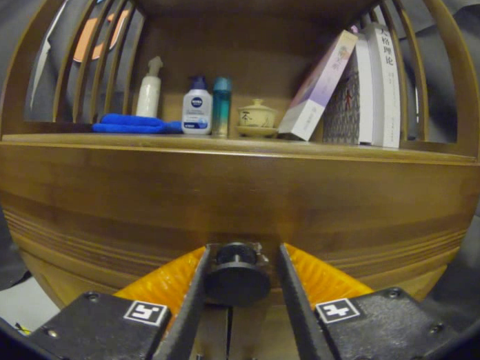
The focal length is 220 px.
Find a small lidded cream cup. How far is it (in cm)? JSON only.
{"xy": [256, 114], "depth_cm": 38.2}
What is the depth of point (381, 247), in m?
0.141
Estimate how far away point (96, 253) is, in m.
0.136
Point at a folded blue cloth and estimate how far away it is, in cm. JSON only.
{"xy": [132, 123], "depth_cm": 31.7}
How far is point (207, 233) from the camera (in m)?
0.136
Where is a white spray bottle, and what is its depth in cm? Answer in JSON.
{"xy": [149, 88], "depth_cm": 40.0}
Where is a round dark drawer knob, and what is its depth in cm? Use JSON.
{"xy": [236, 280], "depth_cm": 10.2}
